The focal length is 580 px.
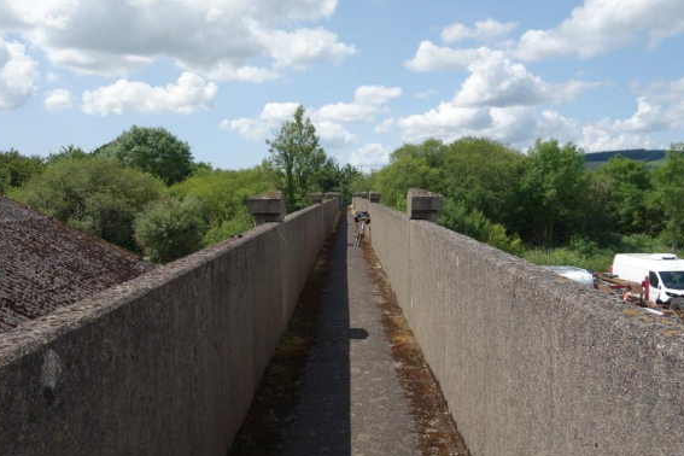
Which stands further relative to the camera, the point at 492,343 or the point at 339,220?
the point at 339,220

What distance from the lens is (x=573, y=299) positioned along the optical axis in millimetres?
2587

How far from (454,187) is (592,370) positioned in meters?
50.0

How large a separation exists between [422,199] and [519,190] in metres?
53.6

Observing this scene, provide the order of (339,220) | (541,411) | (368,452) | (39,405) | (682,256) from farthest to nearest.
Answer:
1. (682,256)
2. (339,220)
3. (368,452)
4. (541,411)
5. (39,405)

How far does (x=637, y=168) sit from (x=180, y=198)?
2422 inches

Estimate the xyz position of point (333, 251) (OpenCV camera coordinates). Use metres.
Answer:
(-0.29, 0.79, 19.72)

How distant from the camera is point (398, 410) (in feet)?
18.6

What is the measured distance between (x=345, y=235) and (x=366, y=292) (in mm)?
14554

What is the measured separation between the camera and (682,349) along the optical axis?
5.82ft

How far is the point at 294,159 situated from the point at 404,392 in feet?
132

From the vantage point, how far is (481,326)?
4189mm

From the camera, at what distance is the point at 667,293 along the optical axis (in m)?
26.4

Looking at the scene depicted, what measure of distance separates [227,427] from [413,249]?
4252 mm

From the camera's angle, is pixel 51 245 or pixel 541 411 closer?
pixel 541 411

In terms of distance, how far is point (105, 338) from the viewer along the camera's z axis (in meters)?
2.41

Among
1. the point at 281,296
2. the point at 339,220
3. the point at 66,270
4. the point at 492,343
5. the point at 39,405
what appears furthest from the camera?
the point at 339,220

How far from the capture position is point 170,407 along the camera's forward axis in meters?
3.23

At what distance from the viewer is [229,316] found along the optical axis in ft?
16.0

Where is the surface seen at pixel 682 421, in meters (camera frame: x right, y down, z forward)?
(0.96, 0.55, 1.67)

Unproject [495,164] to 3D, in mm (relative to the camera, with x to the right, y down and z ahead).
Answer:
(14540, -6012, 55633)

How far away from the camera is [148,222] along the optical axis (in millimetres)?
35819

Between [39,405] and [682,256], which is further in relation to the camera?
[682,256]
